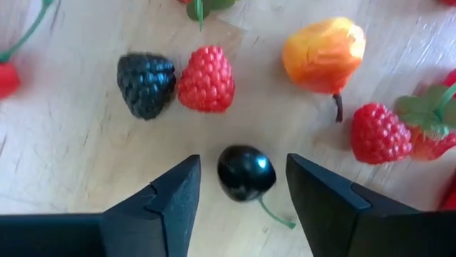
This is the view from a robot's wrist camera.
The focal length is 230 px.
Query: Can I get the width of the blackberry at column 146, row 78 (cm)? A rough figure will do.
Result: approx. 2 centimeters
